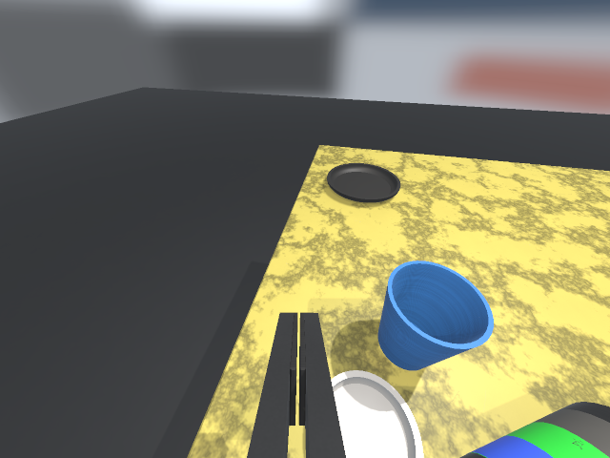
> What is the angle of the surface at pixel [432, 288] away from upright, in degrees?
8
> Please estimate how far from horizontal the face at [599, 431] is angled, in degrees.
43
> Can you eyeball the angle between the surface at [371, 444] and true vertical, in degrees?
90
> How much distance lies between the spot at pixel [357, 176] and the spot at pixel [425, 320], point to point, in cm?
30.2
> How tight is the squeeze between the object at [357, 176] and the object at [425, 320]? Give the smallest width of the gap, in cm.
18.8
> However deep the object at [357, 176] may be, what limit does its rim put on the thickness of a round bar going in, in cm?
12.4
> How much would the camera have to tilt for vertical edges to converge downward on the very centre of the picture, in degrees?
48
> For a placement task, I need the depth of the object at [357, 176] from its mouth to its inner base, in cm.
1.3
